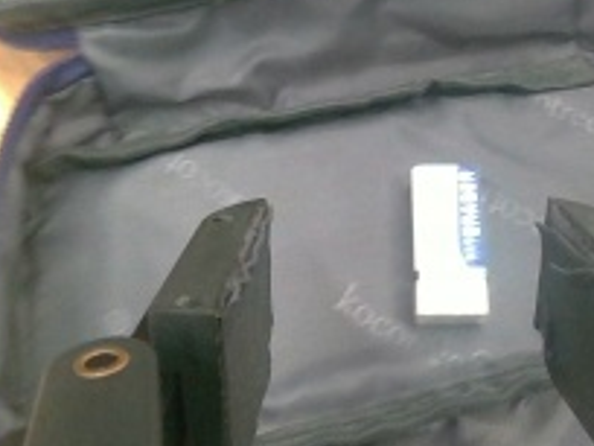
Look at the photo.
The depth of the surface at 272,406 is 154 mm.
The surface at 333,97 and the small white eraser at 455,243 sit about 64 mm from each other.
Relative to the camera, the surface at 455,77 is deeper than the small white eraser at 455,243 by 34 mm.
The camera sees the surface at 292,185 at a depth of 183 mm.
